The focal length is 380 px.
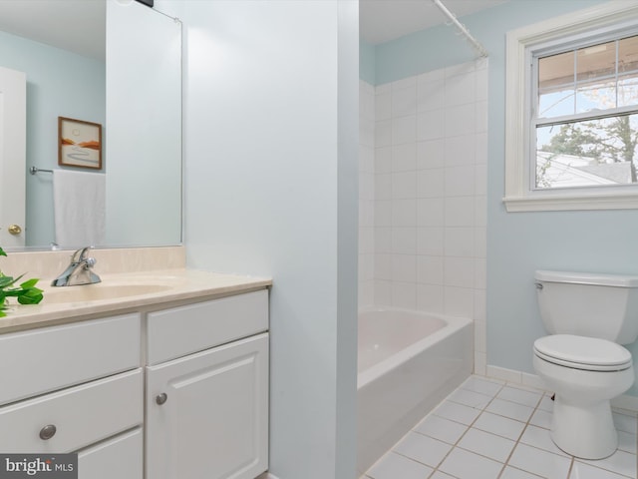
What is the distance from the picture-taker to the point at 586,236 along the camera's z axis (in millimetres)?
2045

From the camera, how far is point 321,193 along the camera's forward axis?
1211mm

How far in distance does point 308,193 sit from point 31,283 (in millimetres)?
791

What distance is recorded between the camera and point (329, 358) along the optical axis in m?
1.21

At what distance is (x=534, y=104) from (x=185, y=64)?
6.57 ft

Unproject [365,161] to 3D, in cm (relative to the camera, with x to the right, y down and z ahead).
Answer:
(34, -57, 276)

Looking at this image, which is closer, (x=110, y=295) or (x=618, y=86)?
(x=110, y=295)

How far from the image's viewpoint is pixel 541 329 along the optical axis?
86.9 inches

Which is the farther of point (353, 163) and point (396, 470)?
point (396, 470)

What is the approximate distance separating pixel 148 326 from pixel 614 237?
223cm

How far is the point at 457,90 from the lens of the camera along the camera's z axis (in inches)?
97.8

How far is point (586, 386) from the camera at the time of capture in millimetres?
1514

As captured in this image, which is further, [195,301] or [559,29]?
[559,29]

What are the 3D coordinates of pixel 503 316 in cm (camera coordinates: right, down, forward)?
(114, 48, 234)

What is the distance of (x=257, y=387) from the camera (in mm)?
1312

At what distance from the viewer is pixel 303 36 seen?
124 centimetres

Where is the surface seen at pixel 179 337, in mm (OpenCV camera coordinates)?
(-408, 288, 1108)

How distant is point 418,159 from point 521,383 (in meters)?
1.57

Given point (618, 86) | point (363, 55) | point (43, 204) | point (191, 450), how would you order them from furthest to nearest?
point (363, 55), point (618, 86), point (43, 204), point (191, 450)

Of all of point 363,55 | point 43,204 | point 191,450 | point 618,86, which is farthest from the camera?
point 363,55

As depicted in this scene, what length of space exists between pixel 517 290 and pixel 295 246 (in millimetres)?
1653

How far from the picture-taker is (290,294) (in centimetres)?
130

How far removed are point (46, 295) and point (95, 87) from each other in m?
0.81
